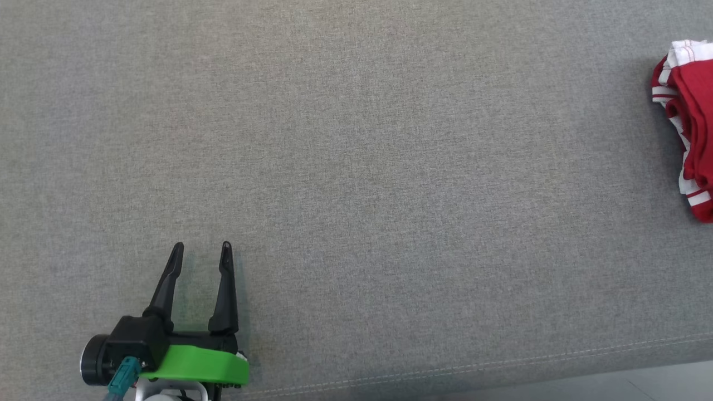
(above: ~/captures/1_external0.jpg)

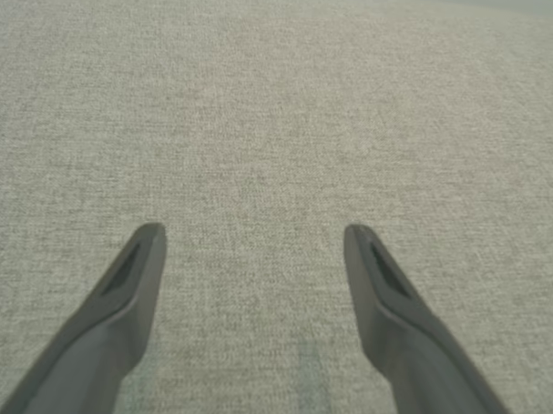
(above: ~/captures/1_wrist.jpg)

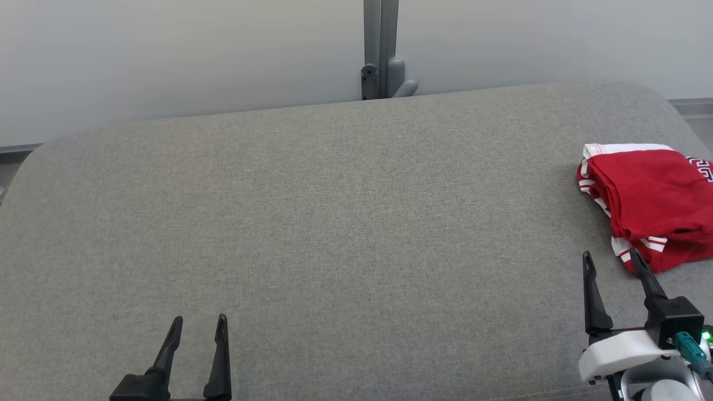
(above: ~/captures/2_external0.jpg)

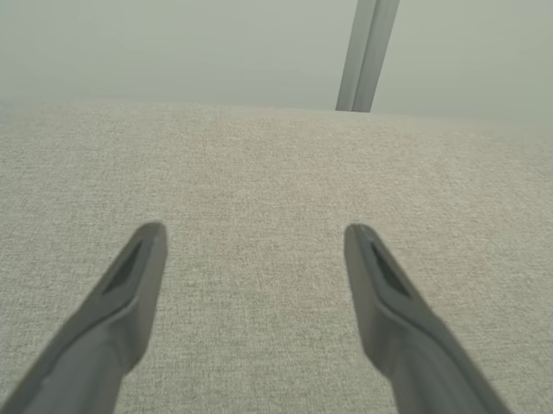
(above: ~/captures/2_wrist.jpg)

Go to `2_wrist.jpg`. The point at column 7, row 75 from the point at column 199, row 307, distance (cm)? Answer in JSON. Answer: {"value_cm": 65.3}
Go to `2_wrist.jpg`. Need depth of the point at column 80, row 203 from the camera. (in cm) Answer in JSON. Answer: {"value_cm": 28.0}
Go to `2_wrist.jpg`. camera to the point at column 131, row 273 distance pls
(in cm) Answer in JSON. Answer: {"value_cm": 9.0}
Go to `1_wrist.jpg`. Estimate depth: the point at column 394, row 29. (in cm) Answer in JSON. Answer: {"value_cm": 29.4}
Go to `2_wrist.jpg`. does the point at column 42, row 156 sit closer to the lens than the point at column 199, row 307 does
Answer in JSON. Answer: {"value": false}
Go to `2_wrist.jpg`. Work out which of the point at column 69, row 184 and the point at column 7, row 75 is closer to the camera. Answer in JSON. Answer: {"value": "point at column 69, row 184"}
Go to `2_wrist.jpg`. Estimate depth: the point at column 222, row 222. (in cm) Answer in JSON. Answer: {"value_cm": 28.4}
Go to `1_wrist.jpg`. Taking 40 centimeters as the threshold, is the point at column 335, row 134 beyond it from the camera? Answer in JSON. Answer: {"value": false}
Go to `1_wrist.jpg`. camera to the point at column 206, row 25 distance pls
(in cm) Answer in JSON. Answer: {"value_cm": 25.6}
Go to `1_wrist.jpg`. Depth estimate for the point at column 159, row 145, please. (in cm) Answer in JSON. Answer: {"value_cm": 17.5}
